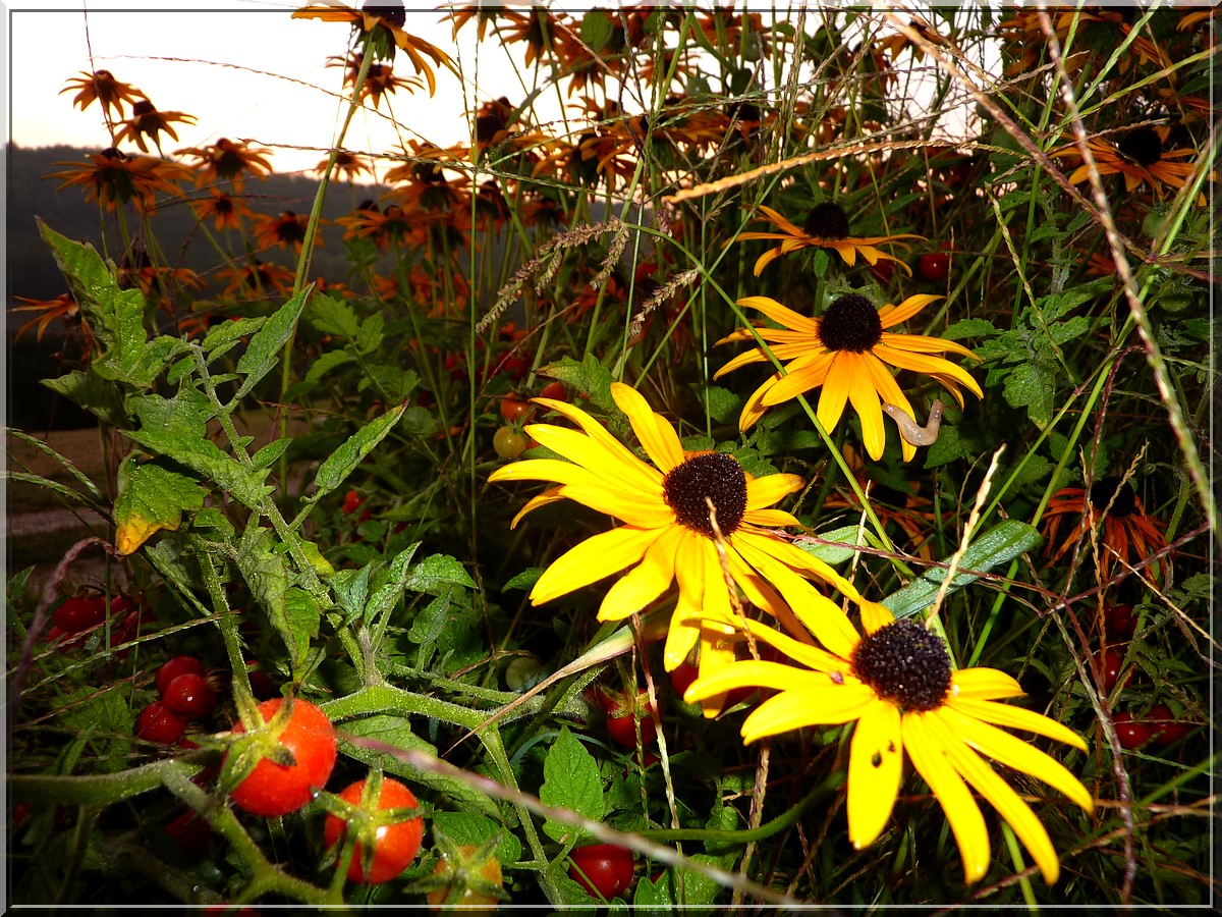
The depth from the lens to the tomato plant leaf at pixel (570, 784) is 9 in.
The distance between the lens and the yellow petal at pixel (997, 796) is 7 in.
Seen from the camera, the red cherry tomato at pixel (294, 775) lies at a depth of 7 in.
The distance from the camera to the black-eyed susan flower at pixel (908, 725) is 7 in.
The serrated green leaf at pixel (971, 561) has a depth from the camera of 9 in.
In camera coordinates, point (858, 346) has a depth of 13 in.
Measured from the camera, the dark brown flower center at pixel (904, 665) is 7 in away.
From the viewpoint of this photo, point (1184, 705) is 12 in away.
